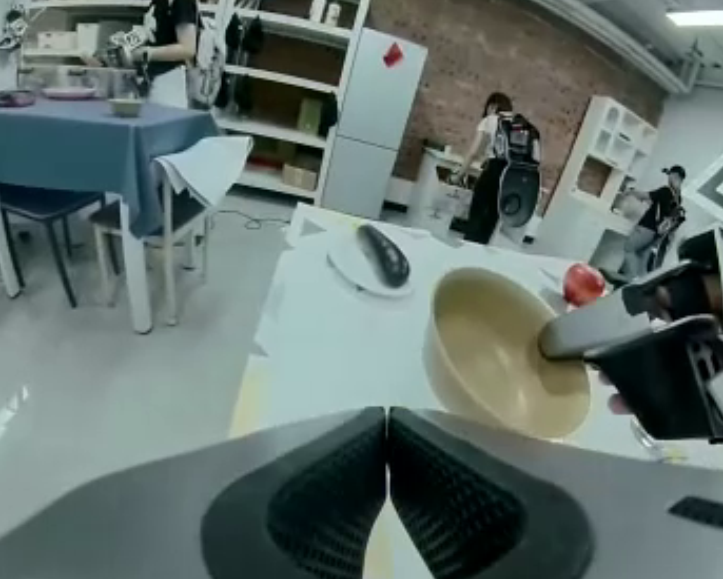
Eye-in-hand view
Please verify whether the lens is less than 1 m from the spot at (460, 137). Nope.
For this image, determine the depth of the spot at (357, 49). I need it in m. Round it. 1.9 m.
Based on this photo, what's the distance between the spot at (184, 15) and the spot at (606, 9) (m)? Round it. 3.8 m.
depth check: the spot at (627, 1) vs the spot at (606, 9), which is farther The spot at (606, 9).
